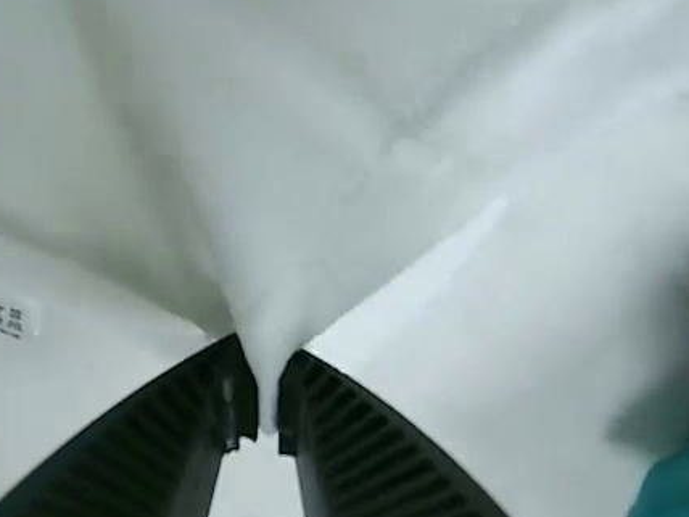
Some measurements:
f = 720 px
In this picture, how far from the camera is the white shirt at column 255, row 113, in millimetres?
130 millimetres
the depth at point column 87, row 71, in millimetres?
126 millimetres
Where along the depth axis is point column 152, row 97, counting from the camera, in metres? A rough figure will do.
0.13 metres
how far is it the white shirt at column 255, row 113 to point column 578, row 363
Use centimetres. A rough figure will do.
8 centimetres
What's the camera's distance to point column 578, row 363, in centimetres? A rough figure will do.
15 centimetres
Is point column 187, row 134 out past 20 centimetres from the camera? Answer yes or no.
no
